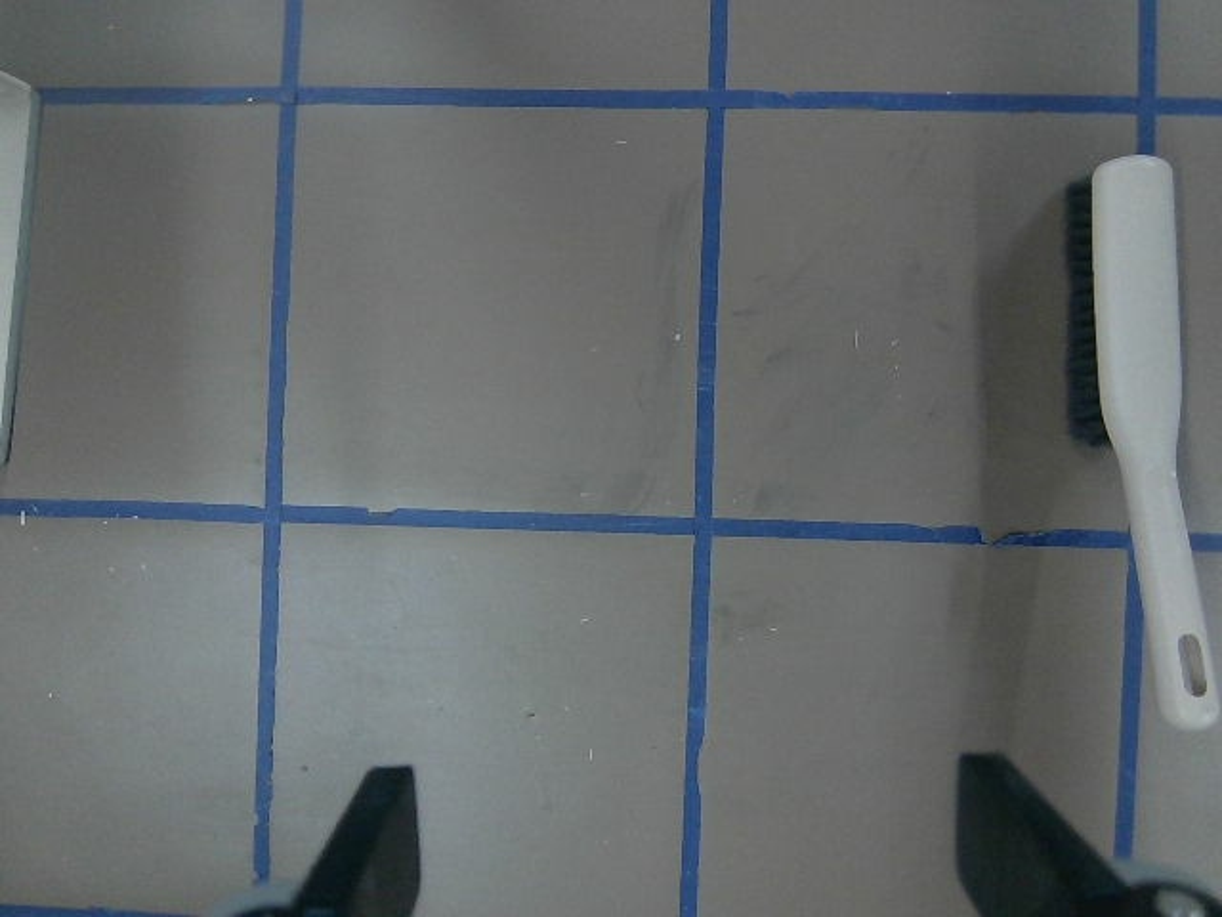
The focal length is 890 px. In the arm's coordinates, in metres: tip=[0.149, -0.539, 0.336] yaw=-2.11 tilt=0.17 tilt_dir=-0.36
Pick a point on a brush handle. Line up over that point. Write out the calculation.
Brush handle: at (1186, 688)
Where the gripper would land: (662, 601)
Offset right in the picture ~ 0.236 m
Offset up in the picture ~ -0.037 m
Picture right, in the arm's axes = (cos(yaw), sin(yaw)) = (cos(-2.11), sin(-2.11)) = (-0.513, -0.858)
Picture up, in the arm's axes = (-sin(yaw), cos(yaw)) = (0.858, -0.513)
Move = offset right * picture right + offset up * picture up = 0.236 * (-0.513, -0.858) + (-0.037) * (0.858, -0.513) = (-0.153, -0.184) m
Target = tip + move = (0.149, -0.539) + (-0.153, -0.184) = (-0.004, -0.723) m
Length of the move = sqrt((-0.153)**2 + (-0.184)**2) = 0.239 m
Already lined up (within 0.02 m)? 0.239 >= 0.02, so no
